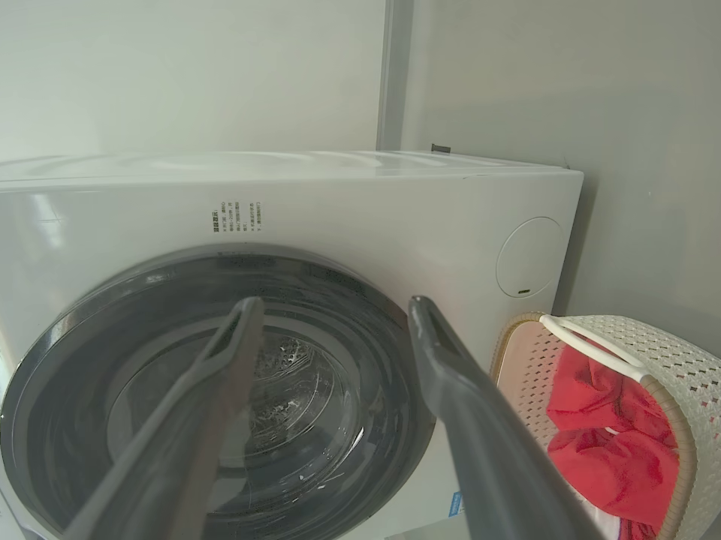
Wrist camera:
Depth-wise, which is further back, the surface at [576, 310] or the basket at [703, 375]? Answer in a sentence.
The farther one is the surface at [576, 310].
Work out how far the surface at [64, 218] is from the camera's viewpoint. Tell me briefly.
Looks like 13.3 inches.
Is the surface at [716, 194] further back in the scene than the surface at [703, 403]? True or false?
true
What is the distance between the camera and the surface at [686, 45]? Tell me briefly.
Depth: 15.2 inches.
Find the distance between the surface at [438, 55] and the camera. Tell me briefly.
About 34.7 inches from the camera.
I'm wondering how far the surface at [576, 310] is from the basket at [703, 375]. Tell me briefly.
About 8.5 inches.
